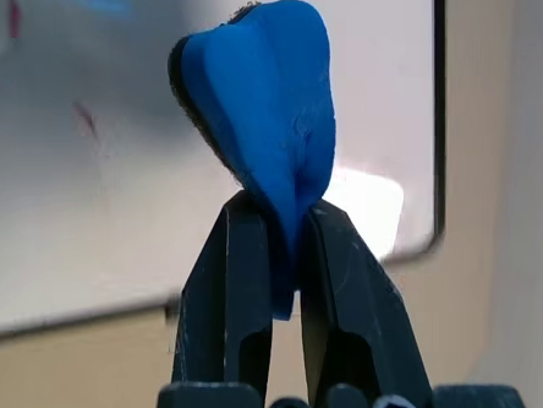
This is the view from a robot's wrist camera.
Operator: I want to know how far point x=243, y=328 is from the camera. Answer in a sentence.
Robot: The estimated depth of point x=243, y=328 from the camera is 8.0 cm.
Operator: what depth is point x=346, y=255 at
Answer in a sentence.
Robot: From the look of it, point x=346, y=255 is 9.7 cm from the camera.
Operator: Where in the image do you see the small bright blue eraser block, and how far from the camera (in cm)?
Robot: x=264, y=121, 10.2 cm
